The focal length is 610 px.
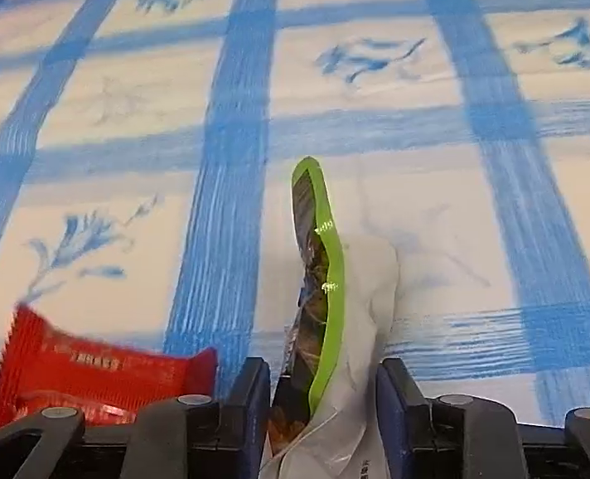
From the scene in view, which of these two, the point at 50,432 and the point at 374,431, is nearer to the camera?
the point at 50,432

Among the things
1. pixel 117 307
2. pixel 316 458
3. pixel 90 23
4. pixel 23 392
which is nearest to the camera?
pixel 316 458

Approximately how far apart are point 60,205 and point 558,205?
8.01 inches

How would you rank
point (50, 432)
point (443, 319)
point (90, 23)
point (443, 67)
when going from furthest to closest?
point (90, 23)
point (443, 67)
point (443, 319)
point (50, 432)

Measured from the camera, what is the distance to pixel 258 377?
0.404ft

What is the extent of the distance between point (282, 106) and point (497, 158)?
0.100 metres

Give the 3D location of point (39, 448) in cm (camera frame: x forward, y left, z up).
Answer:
(7.8, 3.6, -2.9)

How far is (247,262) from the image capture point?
220 millimetres

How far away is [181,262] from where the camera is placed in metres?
0.224

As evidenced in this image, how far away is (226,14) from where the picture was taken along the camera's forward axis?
0.353 meters

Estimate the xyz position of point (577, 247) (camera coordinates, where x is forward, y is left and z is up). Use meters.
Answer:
(0.203, -0.099, -0.003)

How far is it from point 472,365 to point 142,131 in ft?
0.603

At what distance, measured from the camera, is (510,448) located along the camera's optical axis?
0.258 feet

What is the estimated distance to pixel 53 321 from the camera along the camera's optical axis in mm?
212

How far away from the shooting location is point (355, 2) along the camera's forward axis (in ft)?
1.133

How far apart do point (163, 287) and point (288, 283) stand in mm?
45

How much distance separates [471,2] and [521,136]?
0.125 meters

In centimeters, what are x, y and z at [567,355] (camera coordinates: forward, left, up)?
(17.6, -8.3, -3.6)

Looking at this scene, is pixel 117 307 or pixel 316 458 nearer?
pixel 316 458

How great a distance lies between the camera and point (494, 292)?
0.196 m

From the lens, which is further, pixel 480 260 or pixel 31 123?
pixel 31 123

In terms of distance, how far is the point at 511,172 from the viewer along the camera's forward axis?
0.233 metres
